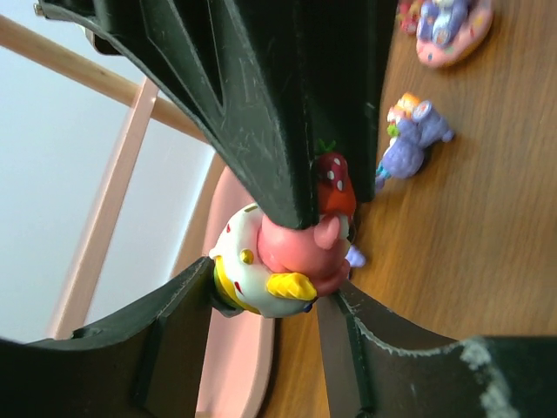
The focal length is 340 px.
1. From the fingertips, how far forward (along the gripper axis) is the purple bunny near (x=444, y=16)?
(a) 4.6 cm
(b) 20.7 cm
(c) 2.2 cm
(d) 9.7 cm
b
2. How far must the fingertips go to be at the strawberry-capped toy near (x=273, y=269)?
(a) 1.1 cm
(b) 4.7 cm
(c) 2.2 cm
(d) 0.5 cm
b
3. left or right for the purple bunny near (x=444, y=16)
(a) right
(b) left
a
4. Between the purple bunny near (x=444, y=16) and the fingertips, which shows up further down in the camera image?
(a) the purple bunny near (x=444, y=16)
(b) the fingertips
b
